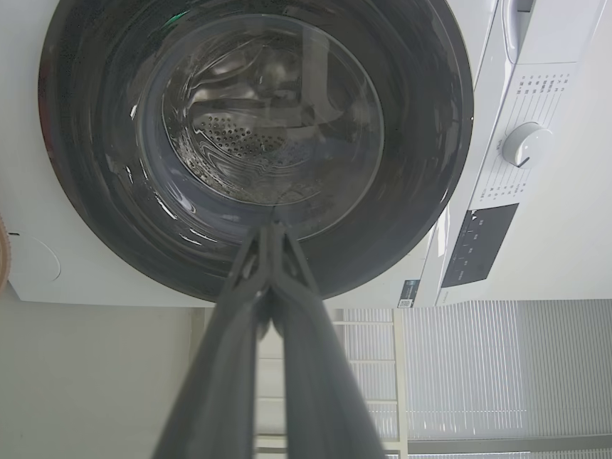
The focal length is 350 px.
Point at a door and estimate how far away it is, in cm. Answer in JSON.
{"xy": [117, 141], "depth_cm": 42.0}
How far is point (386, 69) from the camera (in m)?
0.379
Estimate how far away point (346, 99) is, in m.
0.430
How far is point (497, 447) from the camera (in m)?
1.787
